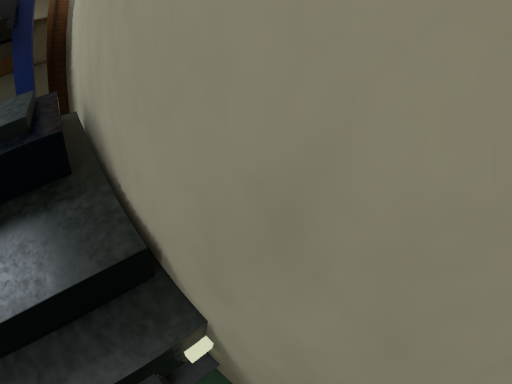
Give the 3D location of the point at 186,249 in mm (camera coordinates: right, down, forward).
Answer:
(-178, 148, 540)

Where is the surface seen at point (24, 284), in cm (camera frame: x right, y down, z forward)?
(-72.8, 29.1, 38.1)

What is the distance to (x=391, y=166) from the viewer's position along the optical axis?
0.543ft

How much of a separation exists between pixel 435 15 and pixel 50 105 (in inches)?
61.91

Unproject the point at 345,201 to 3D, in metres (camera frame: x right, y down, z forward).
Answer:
(0.088, 0.009, 0.208)

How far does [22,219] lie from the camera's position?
0.53 metres

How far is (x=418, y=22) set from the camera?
10.2 centimetres

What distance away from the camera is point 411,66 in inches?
4.85

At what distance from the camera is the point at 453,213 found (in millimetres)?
136

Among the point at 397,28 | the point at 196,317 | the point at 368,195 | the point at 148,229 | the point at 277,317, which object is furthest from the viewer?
the point at 148,229

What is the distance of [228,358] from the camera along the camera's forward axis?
2.542 feet

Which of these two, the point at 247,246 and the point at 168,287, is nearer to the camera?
the point at 247,246

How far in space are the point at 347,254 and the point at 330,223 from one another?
41 millimetres

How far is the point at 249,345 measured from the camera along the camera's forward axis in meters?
0.53

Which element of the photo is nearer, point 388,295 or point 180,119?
point 388,295

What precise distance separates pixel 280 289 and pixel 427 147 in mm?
288

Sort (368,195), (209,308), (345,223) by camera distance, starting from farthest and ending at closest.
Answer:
(209,308), (345,223), (368,195)

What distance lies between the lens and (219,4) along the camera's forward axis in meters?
0.21

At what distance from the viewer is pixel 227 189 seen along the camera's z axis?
330 millimetres

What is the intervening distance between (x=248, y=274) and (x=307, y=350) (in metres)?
0.20

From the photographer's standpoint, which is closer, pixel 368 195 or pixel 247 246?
pixel 368 195

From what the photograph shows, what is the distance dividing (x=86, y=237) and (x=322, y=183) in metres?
0.77
